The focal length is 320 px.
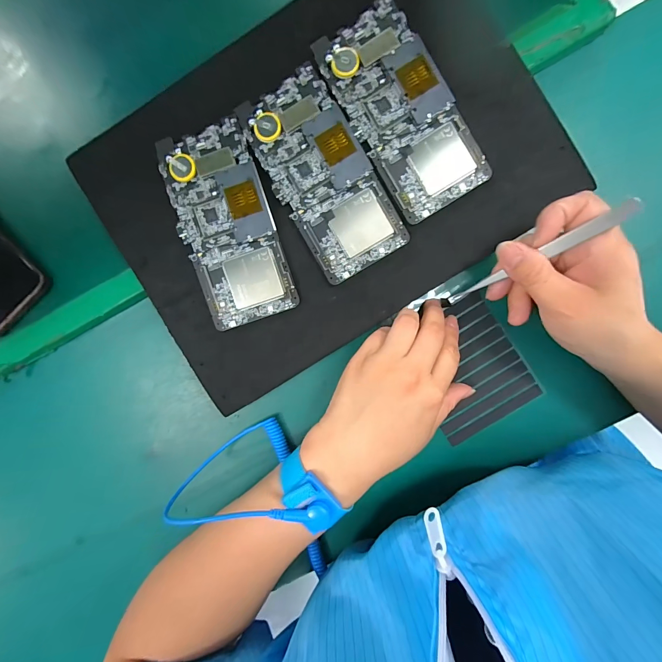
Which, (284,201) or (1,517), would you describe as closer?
(284,201)

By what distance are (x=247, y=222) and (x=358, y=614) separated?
271mm

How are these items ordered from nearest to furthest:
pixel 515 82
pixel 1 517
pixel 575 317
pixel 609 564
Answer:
pixel 609 564
pixel 575 317
pixel 515 82
pixel 1 517

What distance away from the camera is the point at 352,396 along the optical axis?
0.747 feet

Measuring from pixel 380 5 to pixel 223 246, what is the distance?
0.212m

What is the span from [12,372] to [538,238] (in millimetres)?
448

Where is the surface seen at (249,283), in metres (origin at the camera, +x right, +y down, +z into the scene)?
(-0.065, -0.039, 0.258)

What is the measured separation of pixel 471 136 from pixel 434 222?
68 mm

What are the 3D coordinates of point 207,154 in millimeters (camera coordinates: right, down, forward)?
(-96, -138, 250)

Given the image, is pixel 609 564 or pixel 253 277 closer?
pixel 609 564

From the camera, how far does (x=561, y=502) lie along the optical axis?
0.633 feet

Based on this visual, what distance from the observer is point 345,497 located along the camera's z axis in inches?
8.58

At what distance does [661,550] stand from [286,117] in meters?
0.351

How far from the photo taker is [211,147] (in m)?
0.250

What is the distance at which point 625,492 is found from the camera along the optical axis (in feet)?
0.650

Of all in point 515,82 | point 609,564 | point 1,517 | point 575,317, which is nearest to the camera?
point 609,564

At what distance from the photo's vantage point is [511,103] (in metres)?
0.242

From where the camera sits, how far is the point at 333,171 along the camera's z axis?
0.247 metres

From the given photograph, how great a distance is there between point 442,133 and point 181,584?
14.96 inches

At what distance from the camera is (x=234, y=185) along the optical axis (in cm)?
24.9

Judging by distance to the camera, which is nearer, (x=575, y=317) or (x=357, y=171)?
(x=575, y=317)

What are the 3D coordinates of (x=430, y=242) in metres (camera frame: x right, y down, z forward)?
(0.079, -0.070, 0.254)

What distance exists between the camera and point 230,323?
26.4 centimetres
